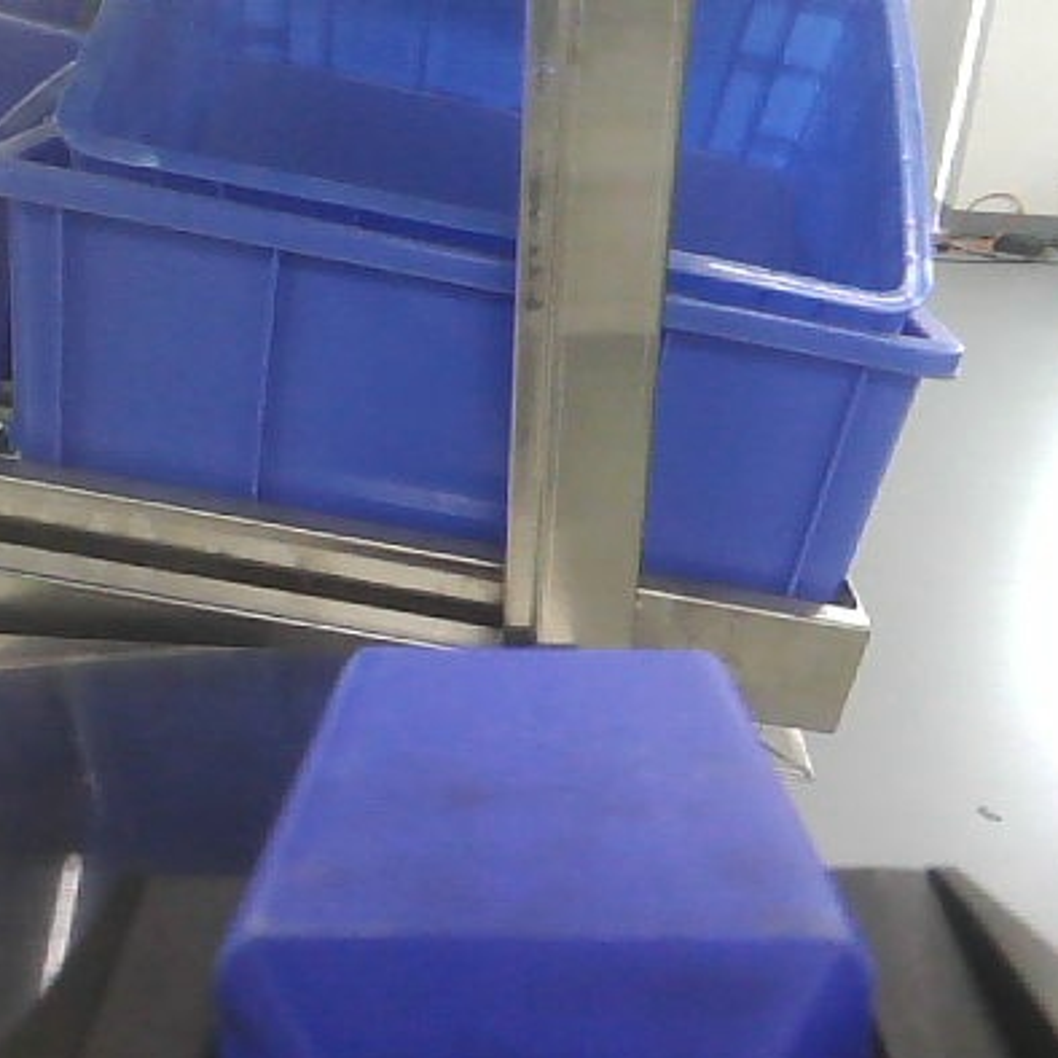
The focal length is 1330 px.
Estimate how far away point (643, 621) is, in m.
0.69
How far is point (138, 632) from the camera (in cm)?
65.7
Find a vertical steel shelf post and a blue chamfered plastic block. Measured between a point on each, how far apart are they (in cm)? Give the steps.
Vertical steel shelf post: pixel (592, 323), depth ≈ 57.7 cm
Blue chamfered plastic block: pixel (551, 890), depth ≈ 8.7 cm
Gap across the image ≈ 14.0 cm
Depth gap = 57.7 - 8.7 = 49.0 cm
Straight-line distance = √(gap across the image² + depth gap²) = √(14.0² + 49.0²) = 51.0 cm
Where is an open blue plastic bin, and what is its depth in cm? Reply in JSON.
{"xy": [299, 377], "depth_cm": 66.5}
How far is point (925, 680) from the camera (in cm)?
200.5
